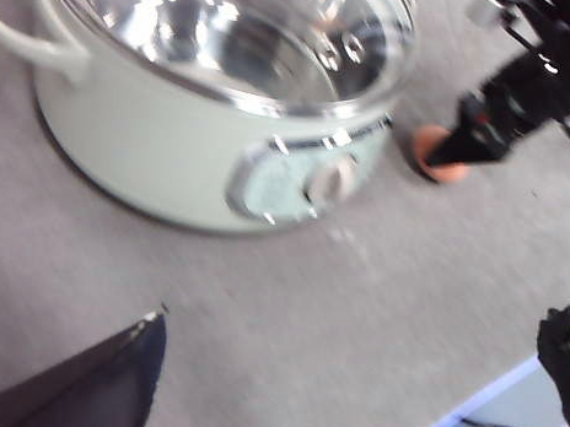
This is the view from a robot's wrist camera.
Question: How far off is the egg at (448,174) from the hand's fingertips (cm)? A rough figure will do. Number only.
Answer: 41

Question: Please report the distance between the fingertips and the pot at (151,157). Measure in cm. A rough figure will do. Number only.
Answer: 23

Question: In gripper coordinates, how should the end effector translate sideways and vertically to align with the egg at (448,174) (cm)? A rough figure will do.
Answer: right by 9; down by 7

